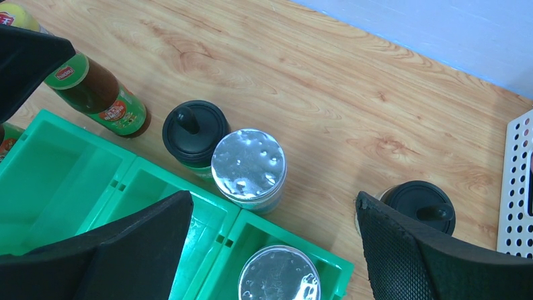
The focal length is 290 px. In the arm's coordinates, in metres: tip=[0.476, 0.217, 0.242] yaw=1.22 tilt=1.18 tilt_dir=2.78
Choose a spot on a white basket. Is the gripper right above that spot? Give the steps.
White basket: pixel (517, 202)
Spot straight below the gripper: (273, 223)
Offset right in the picture: about 0.279 m
Offset up in the picture: about 0.028 m
Picture right, in the arm's axes = (cos(yaw), sin(yaw)) = (cos(1.22), sin(1.22)) = (0.344, 0.939)
Picture up, in the arm's axes = (-sin(yaw), cos(yaw)) = (-0.939, 0.344)
Move = offset right * picture right + offset up * picture up = 0.279 * (0.344, 0.939) + 0.028 * (-0.939, 0.344) = (0.070, 0.272) m
New position = tip + move = (0.476, 0.217) + (0.070, 0.272) = (0.546, 0.489) m
Distance to move = sqrt(0.070^2 + 0.272^2) = 0.281 m
Lined up (within 0.02 m)? 0.281 >= 0.02, so no
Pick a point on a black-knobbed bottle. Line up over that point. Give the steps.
Black-knobbed bottle: pixel (195, 132)
Spot straight below the gripper: (273, 223)
Offset right in the picture: about -0.071 m
Offset up in the picture: about 0.077 m
Picture right, in the arm's axes = (cos(yaw), sin(yaw)) = (cos(1.22), sin(1.22)) = (0.344, 0.939)
Picture up, in the arm's axes = (-sin(yaw), cos(yaw)) = (-0.939, 0.344)
Move = offset right * picture right + offset up * picture up = -0.071 * (0.344, 0.939) + 0.077 * (-0.939, 0.344) = (-0.097, -0.040) m
New position = tip + move = (0.476, 0.217) + (-0.097, -0.040) = (0.379, 0.177) m
Distance to move = sqrt((-0.097)^2 + (-0.040)^2) = 0.105 m
Already lined up (within 0.02 m)? 0.105 >= 0.02, so no
